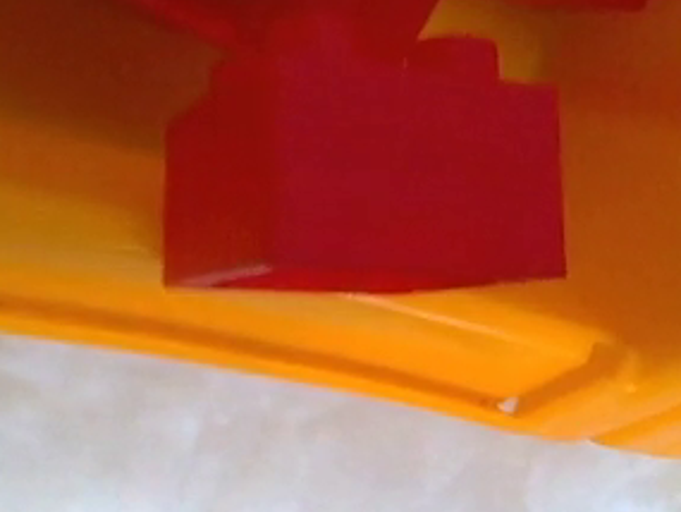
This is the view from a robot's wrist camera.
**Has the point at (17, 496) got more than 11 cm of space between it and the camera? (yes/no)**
Yes

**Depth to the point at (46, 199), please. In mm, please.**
96 mm

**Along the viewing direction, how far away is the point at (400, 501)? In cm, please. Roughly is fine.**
18 cm

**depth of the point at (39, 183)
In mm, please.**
96 mm

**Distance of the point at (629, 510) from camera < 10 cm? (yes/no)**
No

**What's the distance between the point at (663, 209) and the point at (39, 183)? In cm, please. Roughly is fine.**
9 cm

